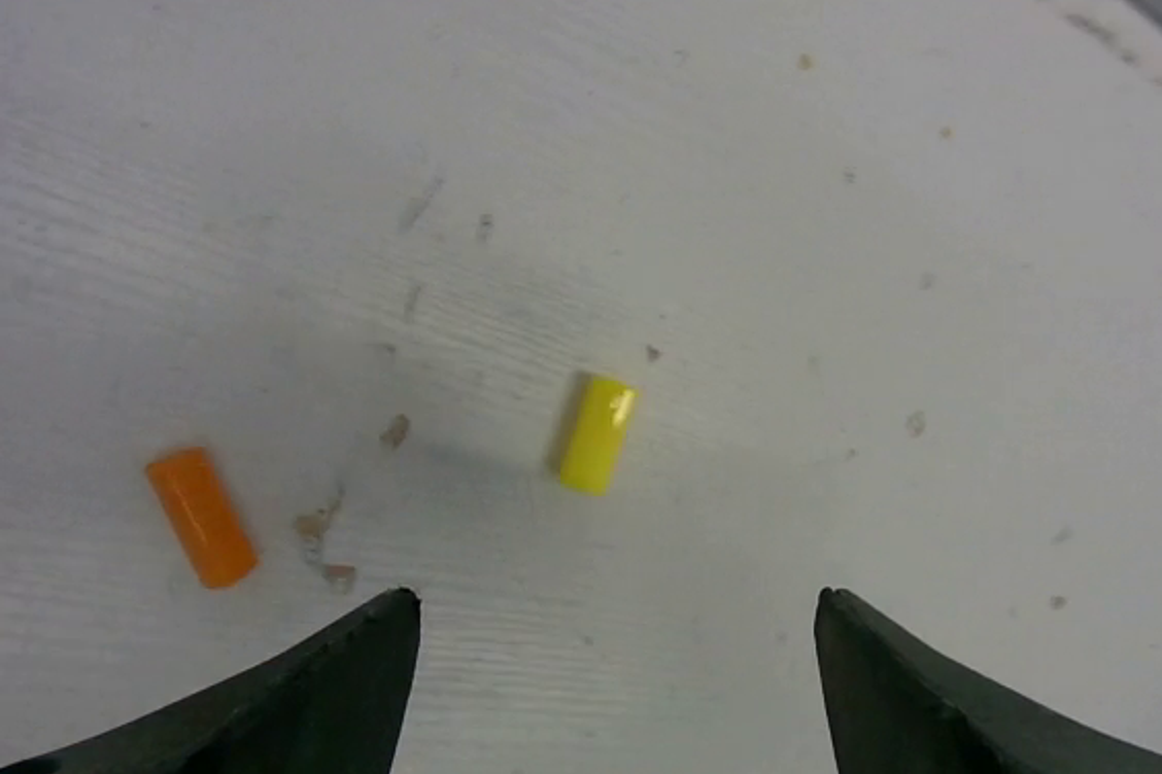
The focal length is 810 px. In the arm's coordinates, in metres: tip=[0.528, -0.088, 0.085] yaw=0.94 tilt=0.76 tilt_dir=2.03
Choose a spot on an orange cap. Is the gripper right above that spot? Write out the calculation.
Orange cap: pixel (194, 499)
Going straight down, the gripper lands at: (529, 514)
Offset right in the picture ≈ -0.075 m
Offset up in the picture ≈ 0.012 m
Picture right, in the arm's axes = (cos(yaw), sin(yaw)) = (cos(0.94), sin(0.94)) = (0.590, 0.808)
Picture up, in the arm's axes = (-sin(yaw), cos(yaw)) = (-0.808, 0.590)
Move = offset right × picture right + offset up × picture up = -0.075 × (0.590, 0.808) + 0.012 × (-0.808, 0.590) = (-0.054, -0.054) m
Goal = tip + move = (0.528, -0.088) + (-0.054, -0.054) = (0.474, -0.142) m
Length of the move = √((-0.054)² + (-0.054)²) = 0.076 m
Lined up (within 0.02 m)? 0.076 ≥ 0.02, so no
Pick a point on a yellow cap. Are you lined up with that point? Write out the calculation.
Yellow cap: pixel (606, 400)
Going straight down, the gripper lands at: (529, 514)
Offset right in the picture ≈ 0.021 m
Offset up in the picture ≈ 0.030 m
Picture right, in the arm's axes = (cos(yaw), sin(yaw)) = (cos(0.94), sin(0.94)) = (0.590, 0.808)
Picture up, in the arm's axes = (-sin(yaw), cos(yaw)) = (-0.808, 0.590)
Move = offset right × picture right + offset up × picture up = 0.021 × (0.590, 0.808) + 0.030 × (-0.808, 0.590) = (-0.012, 0.035) m
Goal = tip + move = (0.528, -0.088) + (-0.012, 0.035) = (0.516, -0.053) m
Length of the move = √((-0.012)² + 0.035²) = 0.037 m
Lined up (within 0.02 m)? 0.037 ≥ 0.02, so no
